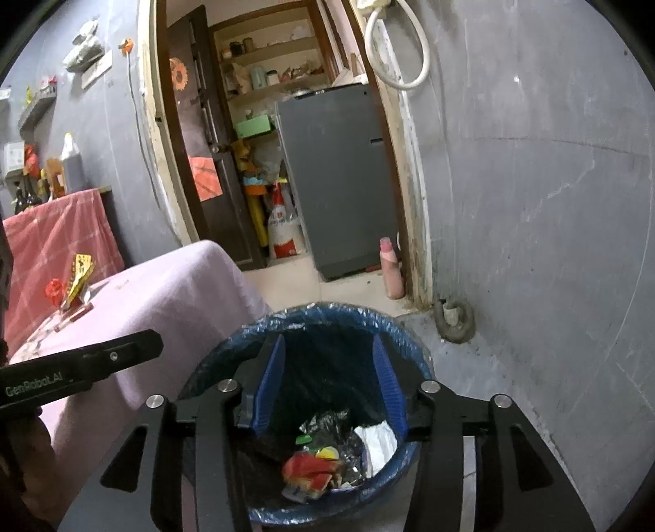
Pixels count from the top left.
Q: Is it the blue trash bin seen at (409, 340) or the sack seen at (283, 229) that's farther from the camera?
A: the sack
Q: I'd like the distance from the camera to the pink bottle seen at (391, 266).
A: 35.6 inches
Q: Give the depth of the pink-covered table seen at (184, 287) relative to the camera.
A: 10.1 inches
Q: How far are the sack seen at (283, 229) and the spot at (269, 288) from each other?
A: 17.7 inches
Q: Can you tell how far the spot at (146, 253) is from the camera?
A: 26.9 inches
